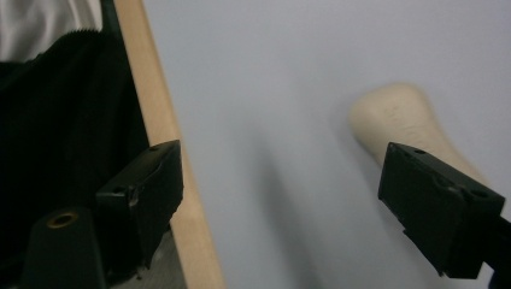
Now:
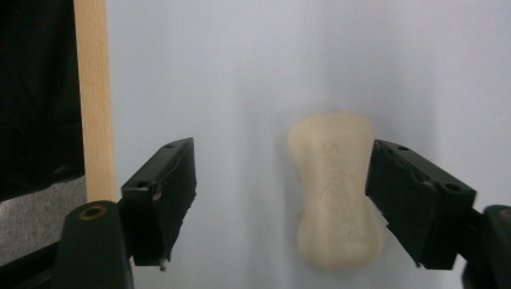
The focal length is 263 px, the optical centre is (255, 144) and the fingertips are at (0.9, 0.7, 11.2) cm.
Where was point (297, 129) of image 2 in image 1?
[355, 110]
